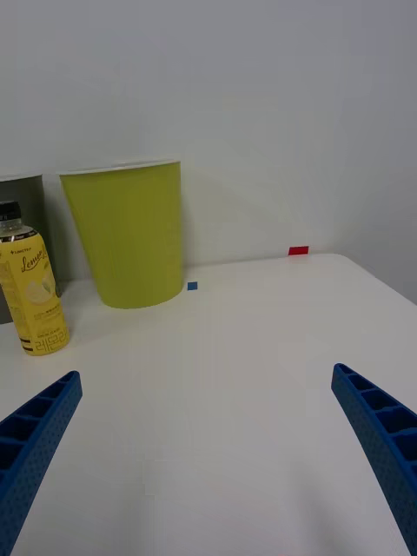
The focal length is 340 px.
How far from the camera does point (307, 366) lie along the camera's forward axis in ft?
1.312

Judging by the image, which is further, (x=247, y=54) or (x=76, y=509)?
(x=247, y=54)

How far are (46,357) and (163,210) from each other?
0.897 feet

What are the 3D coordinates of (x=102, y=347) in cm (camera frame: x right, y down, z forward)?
(-14.6, 9.7, 47.5)

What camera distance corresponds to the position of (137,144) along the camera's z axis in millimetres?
633

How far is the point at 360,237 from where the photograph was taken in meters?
0.753

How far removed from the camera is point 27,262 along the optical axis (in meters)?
0.419

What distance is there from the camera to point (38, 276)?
434mm

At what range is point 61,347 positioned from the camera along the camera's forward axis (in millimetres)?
479

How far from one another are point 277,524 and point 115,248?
0.416 meters

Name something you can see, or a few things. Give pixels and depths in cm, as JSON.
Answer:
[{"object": "light green bin", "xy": [129, 234], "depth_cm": 52.4}, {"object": "yellow bottle", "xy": [34, 292], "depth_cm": 43.4}]

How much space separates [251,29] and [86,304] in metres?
0.554

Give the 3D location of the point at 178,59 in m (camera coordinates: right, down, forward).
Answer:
(-0.049, -0.376, 0.579)

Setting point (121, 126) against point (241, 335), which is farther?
point (121, 126)

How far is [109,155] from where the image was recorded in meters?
0.637

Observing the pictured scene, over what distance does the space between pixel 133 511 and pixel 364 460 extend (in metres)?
0.190

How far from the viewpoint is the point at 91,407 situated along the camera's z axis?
364 mm

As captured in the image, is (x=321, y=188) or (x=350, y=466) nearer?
(x=350, y=466)
